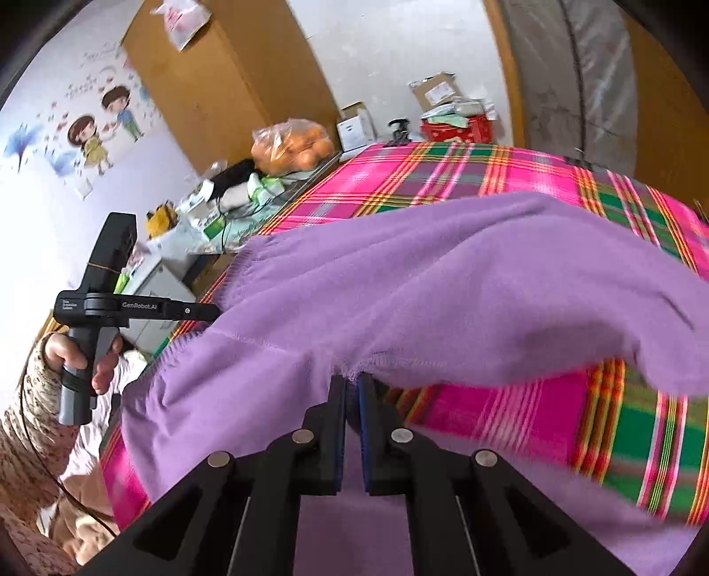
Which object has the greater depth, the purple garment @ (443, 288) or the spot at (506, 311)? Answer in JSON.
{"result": "purple garment @ (443, 288)"}
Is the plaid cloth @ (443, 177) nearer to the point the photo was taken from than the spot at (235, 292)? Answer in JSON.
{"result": false}
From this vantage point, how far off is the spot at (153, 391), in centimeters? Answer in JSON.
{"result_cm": 21.2}
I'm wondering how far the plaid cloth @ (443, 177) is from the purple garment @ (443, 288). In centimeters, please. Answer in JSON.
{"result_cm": 23.4}
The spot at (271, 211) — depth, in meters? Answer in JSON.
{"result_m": 0.746}
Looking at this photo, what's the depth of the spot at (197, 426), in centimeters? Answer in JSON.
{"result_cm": 17.9}
